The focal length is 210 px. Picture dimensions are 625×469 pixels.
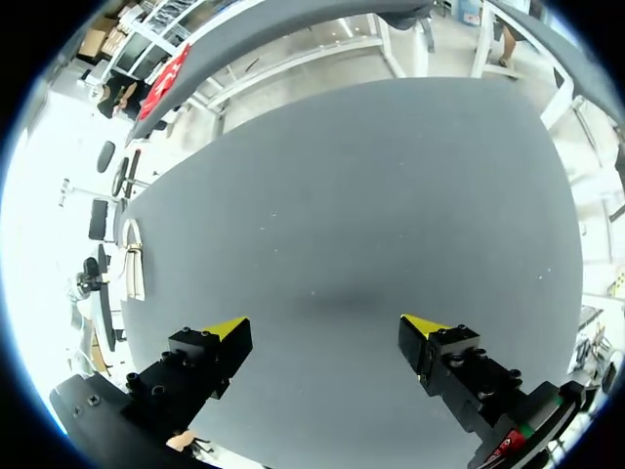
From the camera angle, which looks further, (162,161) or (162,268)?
(162,161)

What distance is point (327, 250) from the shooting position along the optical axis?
0.229 m

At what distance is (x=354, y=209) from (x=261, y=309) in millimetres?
169

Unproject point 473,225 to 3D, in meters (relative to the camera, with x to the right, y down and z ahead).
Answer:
(0.161, -0.018, 0.180)

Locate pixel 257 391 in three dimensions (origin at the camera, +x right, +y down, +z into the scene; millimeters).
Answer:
(-100, 223, 238)

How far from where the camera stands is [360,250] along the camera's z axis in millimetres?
217

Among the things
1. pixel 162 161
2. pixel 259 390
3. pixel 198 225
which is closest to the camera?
pixel 259 390

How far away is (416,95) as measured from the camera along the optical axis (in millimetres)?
212

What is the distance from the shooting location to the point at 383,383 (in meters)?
0.190

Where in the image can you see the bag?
(132, 258)

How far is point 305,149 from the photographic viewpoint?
25.3 centimetres

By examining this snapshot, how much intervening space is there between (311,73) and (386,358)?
1.748 m

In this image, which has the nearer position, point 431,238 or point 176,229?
point 431,238

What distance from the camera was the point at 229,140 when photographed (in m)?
0.307

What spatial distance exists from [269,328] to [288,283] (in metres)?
0.068

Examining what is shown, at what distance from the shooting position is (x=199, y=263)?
29.4 centimetres

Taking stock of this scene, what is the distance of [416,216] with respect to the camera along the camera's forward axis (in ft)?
0.663

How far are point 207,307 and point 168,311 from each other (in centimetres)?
14.7
